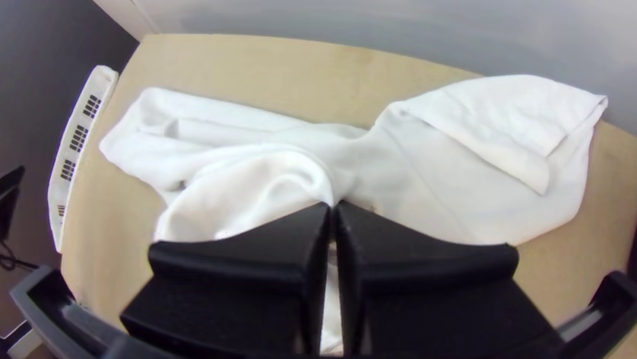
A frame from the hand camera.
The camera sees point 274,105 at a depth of 27 cm.
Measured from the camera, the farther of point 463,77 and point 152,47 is point 152,47.
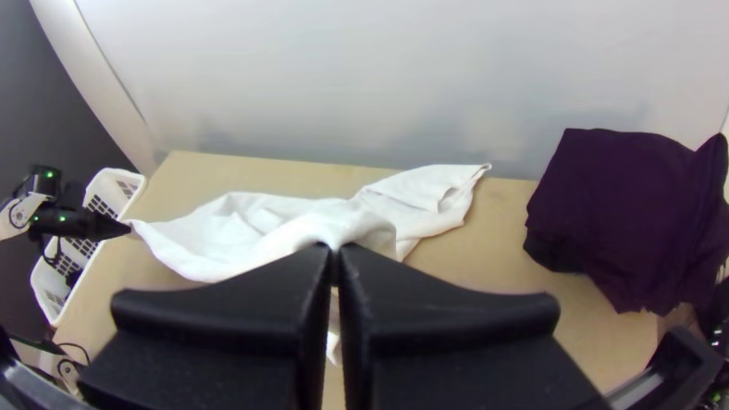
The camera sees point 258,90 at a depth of 72 cm.
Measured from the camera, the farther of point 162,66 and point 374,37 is point 162,66.
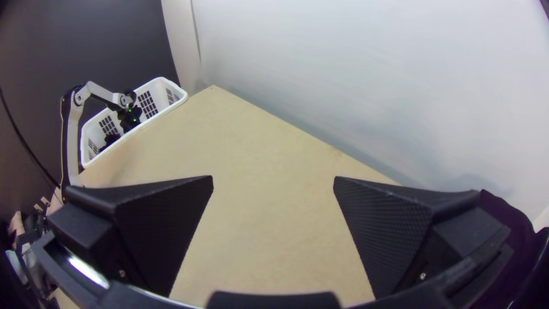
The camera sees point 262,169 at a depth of 49 cm.
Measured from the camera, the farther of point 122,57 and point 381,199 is point 122,57.
